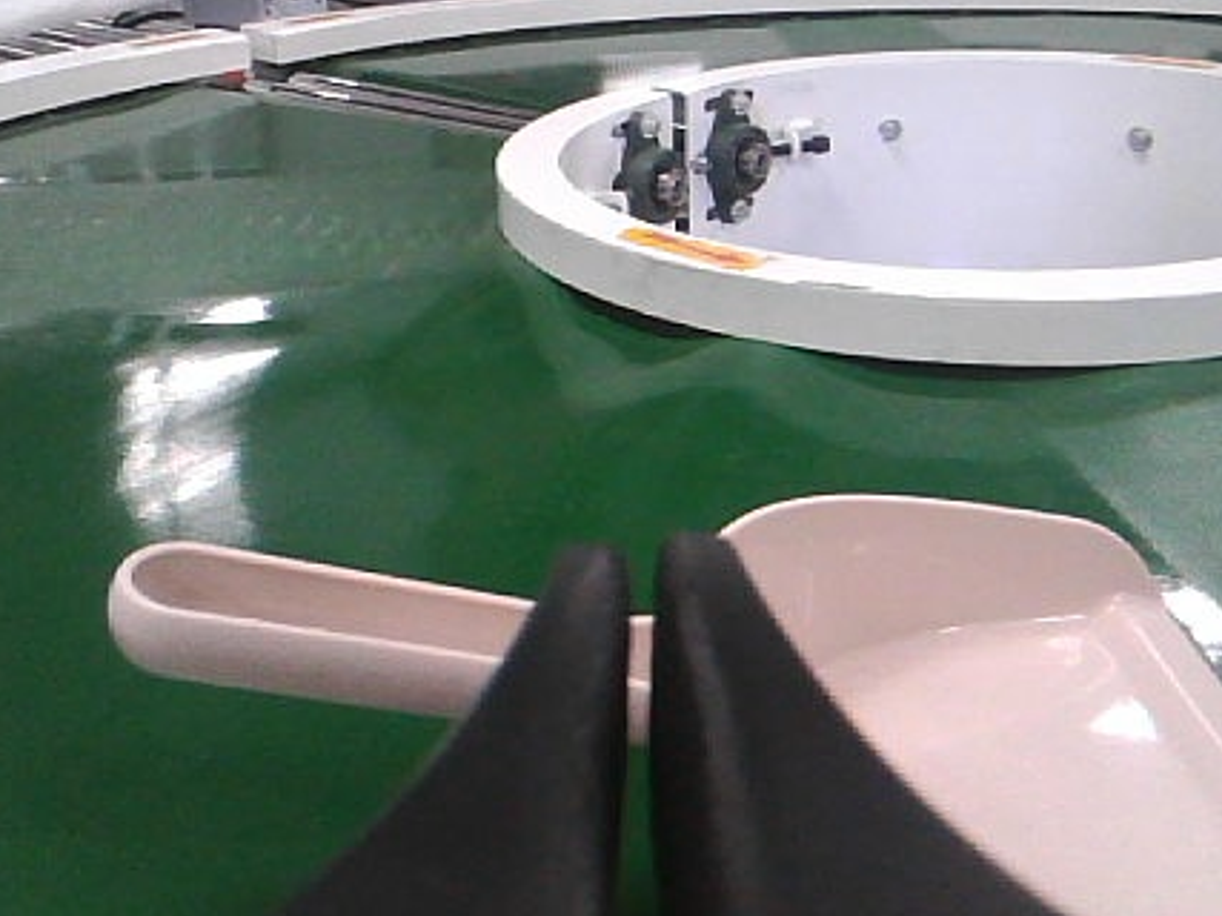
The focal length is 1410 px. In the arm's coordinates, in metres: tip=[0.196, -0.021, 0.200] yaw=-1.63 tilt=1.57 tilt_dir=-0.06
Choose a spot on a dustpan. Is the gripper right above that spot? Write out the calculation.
Dustpan: pixel (991, 659)
Going straight down, the gripper lands at: (634, 633)
Error right in the picture ~ 0.103 m
Error up in the picture ~ 0.245 m
Picture right, in the arm's axes = (cos(yaw), sin(yaw)) = (cos(-1.63), sin(-1.63)) = (-0.059, -0.998)
Picture up, in the arm's axes = (-sin(yaw), cos(yaw)) = (0.998, -0.059)
Move = error right * picture right + error up * picture up = 0.103 * (-0.059, -0.998) + 0.245 * (0.998, -0.059) = (0.238, -0.117) m
New position = tip + move = (0.196, -0.021) + (0.238, -0.117) = (0.434, -0.138) m
Distance to move = sqrt(0.238**2 + (-0.117)**2) = 0.265 m
Lined up (within 0.02 m)? 0.265 >= 0.02, so no
